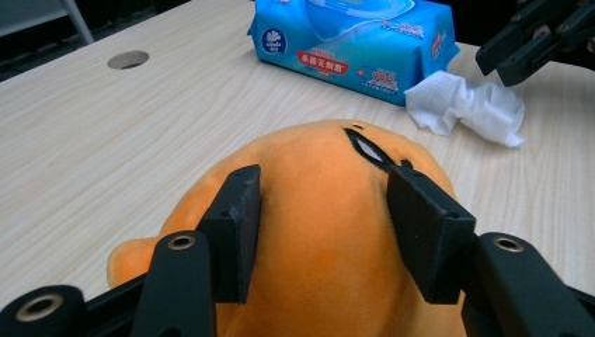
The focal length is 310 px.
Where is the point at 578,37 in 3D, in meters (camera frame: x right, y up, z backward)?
(0.210, 0.098, -0.227)

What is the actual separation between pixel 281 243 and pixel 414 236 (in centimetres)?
3.7

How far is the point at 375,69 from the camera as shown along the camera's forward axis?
0.957ft

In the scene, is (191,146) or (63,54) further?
(63,54)

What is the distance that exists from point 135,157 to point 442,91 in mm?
274

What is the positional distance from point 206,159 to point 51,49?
7.262ft

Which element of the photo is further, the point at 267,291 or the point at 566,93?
the point at 566,93

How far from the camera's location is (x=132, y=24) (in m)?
2.032

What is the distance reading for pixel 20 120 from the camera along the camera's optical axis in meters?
0.297

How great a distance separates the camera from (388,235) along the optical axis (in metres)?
0.092

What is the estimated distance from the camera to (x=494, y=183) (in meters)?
0.237

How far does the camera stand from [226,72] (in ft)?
1.167

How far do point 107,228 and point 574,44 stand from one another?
14.60 inches

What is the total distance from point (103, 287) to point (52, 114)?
0.710ft

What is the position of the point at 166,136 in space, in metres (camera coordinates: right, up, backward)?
(-0.119, 0.029, -0.277)

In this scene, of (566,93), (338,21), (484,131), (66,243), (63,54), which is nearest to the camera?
(66,243)

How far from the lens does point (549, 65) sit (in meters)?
0.362

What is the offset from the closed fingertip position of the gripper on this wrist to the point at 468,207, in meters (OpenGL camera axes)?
(0.114, -0.020, -0.107)

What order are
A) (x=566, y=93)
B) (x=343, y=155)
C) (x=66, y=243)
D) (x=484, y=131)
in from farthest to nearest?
(x=566, y=93) → (x=484, y=131) → (x=66, y=243) → (x=343, y=155)

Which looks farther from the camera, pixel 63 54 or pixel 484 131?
pixel 63 54

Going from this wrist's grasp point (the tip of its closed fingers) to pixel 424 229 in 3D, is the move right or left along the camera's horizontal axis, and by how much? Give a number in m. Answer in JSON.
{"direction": "right", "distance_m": 0.023}

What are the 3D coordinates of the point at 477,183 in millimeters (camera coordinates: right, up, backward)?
(141, -11, -237)

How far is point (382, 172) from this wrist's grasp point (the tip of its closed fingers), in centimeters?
2.3

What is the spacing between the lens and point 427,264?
7.6 cm

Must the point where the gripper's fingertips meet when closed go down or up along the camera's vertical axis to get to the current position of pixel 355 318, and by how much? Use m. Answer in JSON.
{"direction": "down", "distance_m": 0.033}

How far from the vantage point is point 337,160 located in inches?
4.11

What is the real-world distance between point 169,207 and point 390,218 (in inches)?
6.99
